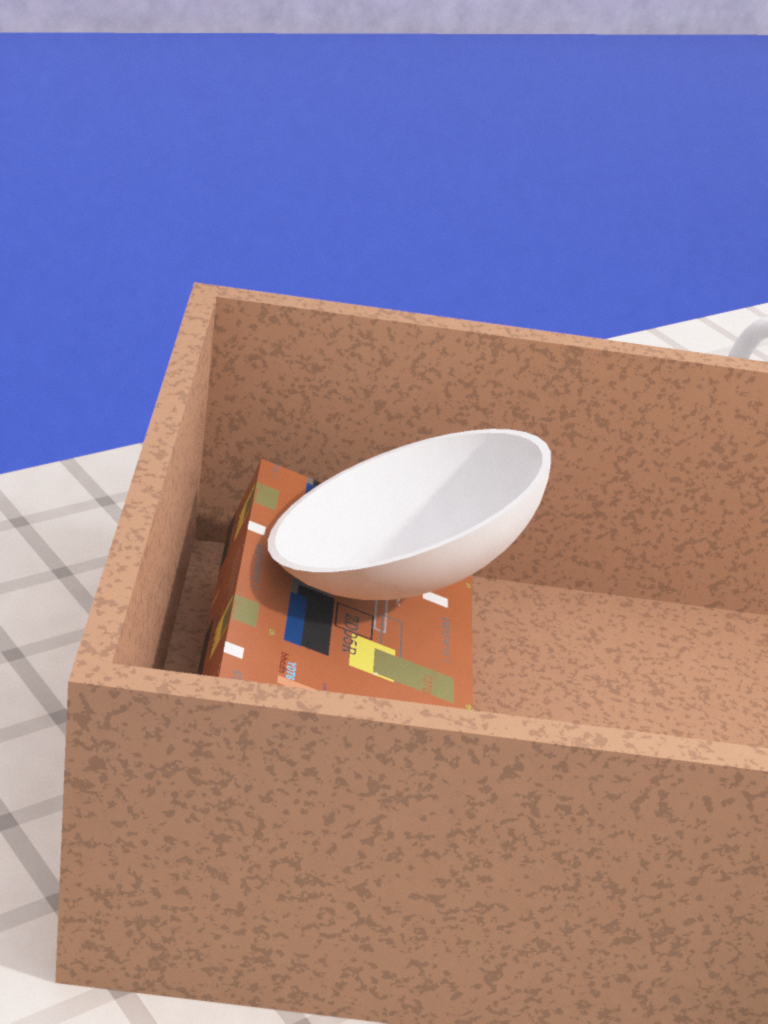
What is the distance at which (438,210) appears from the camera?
3071 mm

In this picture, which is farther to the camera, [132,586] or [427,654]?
[427,654]

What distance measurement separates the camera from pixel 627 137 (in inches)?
139.62

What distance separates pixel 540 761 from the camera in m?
0.470

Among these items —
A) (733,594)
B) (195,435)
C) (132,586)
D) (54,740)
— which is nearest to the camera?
(132,586)

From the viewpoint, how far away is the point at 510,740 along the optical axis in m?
0.466

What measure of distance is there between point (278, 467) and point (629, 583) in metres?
0.168

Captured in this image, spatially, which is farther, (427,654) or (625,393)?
(625,393)

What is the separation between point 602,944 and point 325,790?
0.101m

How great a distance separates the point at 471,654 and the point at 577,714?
0.062 meters

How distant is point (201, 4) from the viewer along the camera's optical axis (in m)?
3.717

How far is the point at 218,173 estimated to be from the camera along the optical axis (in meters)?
3.079

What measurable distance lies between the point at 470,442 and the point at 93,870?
9.39 inches

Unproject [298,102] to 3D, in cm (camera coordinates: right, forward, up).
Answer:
(-17.5, 345.6, 83.8)

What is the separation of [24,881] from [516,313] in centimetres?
225.8

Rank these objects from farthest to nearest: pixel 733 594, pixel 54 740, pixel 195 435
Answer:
pixel 733 594 → pixel 195 435 → pixel 54 740

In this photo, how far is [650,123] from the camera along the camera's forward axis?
3.643 meters

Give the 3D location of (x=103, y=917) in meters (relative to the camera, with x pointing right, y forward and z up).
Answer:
(-0.085, 0.509, -0.122)

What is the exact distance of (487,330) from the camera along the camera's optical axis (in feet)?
2.230

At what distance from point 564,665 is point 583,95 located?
10.582ft

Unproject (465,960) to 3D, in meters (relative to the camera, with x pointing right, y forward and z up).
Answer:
(0.025, 0.513, -0.136)

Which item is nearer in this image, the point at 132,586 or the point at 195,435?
the point at 132,586

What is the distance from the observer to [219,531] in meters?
0.732
